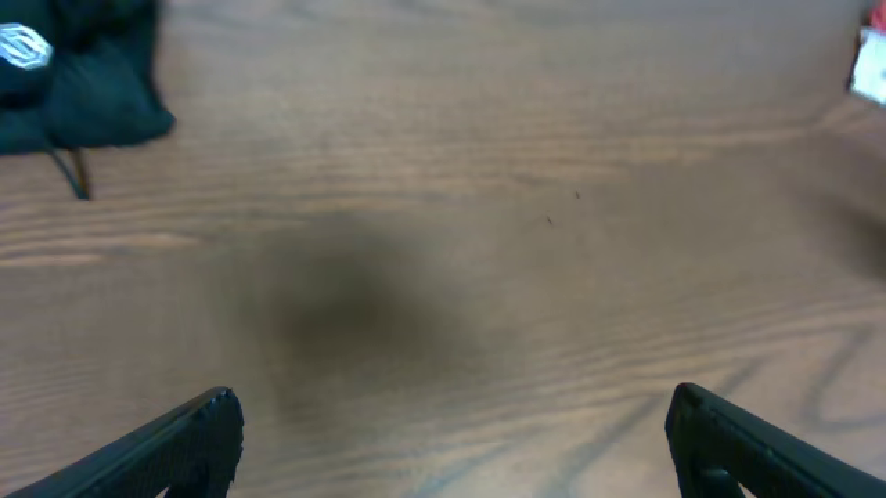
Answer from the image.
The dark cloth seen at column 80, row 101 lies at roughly 30.2 cm from the camera.
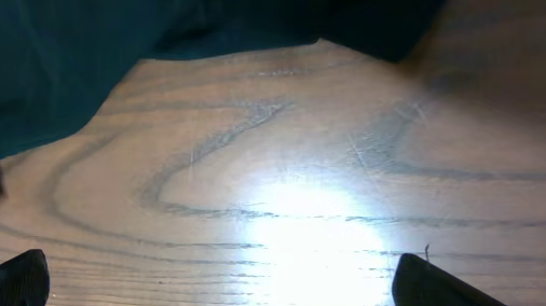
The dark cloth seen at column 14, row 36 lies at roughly 24.5 cm from the camera.
